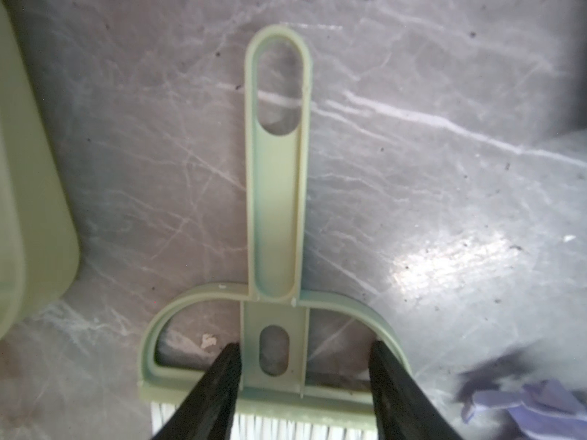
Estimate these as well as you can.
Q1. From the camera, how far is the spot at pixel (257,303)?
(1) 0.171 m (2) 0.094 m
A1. (2) 0.094 m

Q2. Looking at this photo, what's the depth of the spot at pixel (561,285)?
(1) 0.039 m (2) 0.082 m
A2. (2) 0.082 m

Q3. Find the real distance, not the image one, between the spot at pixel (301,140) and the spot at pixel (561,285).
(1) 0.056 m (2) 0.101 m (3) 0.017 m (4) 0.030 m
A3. (2) 0.101 m

